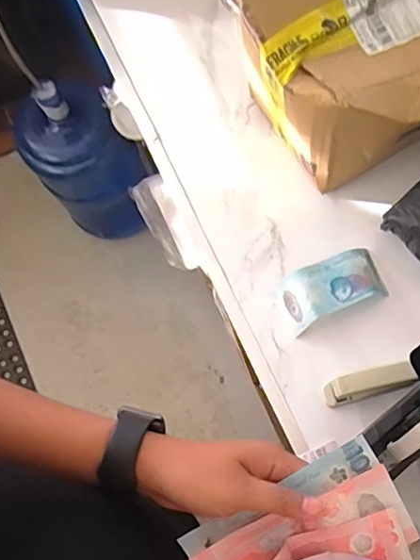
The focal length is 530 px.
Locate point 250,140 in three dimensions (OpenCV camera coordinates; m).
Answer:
(0.059, -0.176, 0.754)

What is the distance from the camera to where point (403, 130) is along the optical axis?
0.611 metres

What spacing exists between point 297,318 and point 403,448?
0.715 feet

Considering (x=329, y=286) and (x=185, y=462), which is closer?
(x=185, y=462)

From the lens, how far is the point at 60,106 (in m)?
1.309

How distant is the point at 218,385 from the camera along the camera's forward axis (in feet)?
4.822

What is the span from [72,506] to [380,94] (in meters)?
0.503

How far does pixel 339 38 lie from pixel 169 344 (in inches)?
40.67

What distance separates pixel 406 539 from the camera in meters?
0.333

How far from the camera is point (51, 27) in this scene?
4.865ft

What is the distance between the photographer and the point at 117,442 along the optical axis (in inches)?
14.71

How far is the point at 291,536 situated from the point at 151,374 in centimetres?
118.4

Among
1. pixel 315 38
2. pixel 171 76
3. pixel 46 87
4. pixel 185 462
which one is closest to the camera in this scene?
pixel 185 462

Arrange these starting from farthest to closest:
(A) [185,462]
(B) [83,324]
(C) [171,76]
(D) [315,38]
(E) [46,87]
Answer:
(B) [83,324]
(E) [46,87]
(C) [171,76]
(D) [315,38]
(A) [185,462]

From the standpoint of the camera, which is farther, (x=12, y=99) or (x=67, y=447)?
(x=12, y=99)

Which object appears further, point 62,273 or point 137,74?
point 62,273

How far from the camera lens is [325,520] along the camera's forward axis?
0.343 meters

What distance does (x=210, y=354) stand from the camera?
1490mm

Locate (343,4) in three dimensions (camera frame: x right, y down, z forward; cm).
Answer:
(15.0, -28.9, 63.0)

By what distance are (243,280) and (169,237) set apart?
24.64 inches

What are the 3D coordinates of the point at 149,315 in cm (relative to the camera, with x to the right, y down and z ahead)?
(-16.4, 11.1, 155.0)

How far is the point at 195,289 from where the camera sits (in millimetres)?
1531

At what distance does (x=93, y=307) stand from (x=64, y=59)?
0.623m
